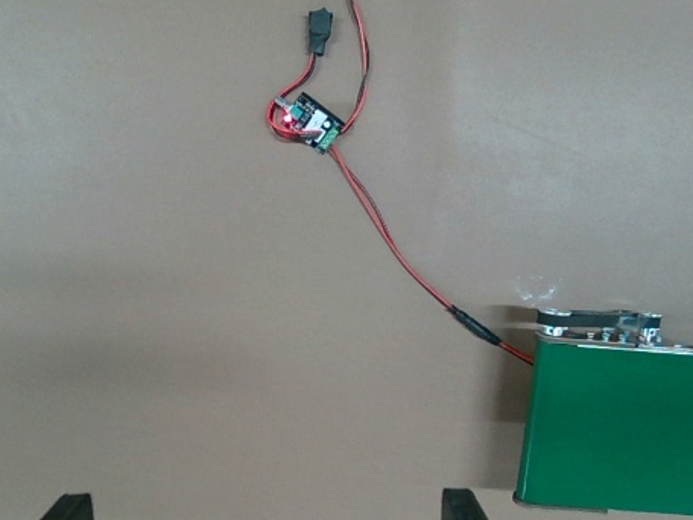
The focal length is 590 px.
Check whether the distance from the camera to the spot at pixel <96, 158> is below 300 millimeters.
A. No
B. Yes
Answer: A.
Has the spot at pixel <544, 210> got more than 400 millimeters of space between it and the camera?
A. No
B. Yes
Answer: B.
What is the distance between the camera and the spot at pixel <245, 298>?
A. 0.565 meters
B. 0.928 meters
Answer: A.
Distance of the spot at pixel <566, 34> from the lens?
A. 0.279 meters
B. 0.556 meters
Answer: B.
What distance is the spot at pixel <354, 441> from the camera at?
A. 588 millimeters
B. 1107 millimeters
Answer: A.
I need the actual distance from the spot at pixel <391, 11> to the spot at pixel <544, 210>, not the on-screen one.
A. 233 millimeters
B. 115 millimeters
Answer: A.
